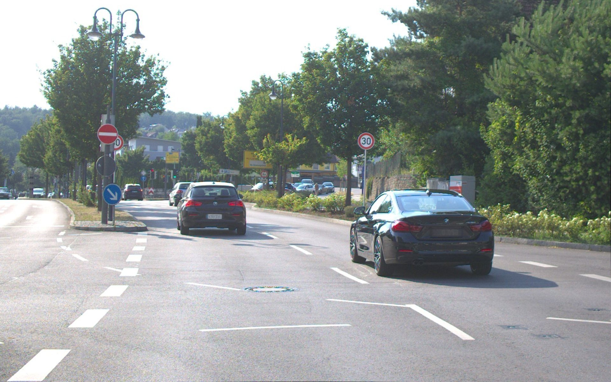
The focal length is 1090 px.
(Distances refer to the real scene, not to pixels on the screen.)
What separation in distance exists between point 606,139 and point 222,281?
1581 cm

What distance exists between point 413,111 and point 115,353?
32.2 m

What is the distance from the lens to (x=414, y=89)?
135 feet

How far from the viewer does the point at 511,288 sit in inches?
607

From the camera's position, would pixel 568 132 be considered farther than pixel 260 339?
Yes

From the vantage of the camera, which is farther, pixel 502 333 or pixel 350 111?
pixel 350 111

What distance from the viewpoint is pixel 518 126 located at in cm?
3322

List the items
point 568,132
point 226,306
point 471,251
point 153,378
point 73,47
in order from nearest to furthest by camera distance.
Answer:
point 153,378, point 226,306, point 471,251, point 568,132, point 73,47

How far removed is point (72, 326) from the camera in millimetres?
10944

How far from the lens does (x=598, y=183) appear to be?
29.3 metres

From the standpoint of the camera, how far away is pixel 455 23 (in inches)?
1611

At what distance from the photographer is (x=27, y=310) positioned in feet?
40.4

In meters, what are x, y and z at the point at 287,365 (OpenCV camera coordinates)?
(-0.13, 1.43, 8.81)

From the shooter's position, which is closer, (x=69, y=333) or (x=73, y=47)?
(x=69, y=333)

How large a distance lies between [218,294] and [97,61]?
1179 inches

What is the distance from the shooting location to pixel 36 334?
10.4m

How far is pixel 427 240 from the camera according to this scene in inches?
642

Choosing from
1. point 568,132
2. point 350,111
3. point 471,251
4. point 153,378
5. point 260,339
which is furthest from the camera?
point 350,111

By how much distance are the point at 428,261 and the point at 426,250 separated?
1.30 feet

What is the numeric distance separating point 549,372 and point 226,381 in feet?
8.67

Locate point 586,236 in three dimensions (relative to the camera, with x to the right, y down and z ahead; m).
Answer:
(6.48, 1.12, 24.97)

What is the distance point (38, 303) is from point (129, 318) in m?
1.94

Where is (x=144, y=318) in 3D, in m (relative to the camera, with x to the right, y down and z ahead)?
(-1.70, 1.39, 11.66)
